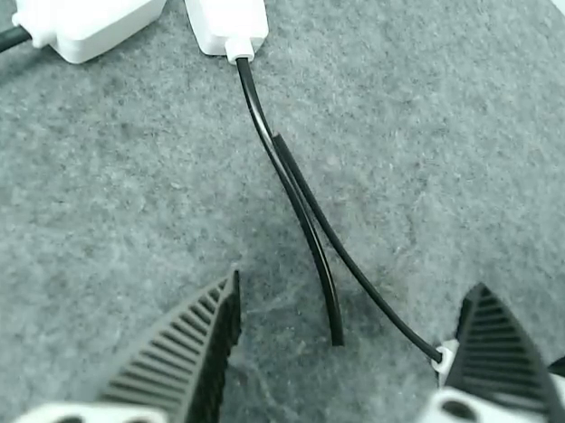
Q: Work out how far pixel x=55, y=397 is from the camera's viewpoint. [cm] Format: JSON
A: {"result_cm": 13.9}
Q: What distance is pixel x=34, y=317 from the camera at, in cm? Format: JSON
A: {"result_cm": 14.0}
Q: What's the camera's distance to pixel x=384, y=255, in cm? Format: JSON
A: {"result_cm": 21.3}
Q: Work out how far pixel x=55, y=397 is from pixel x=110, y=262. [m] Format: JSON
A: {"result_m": 0.048}
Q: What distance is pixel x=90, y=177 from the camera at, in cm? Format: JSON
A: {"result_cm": 15.5}
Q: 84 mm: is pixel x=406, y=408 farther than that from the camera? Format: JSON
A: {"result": true}
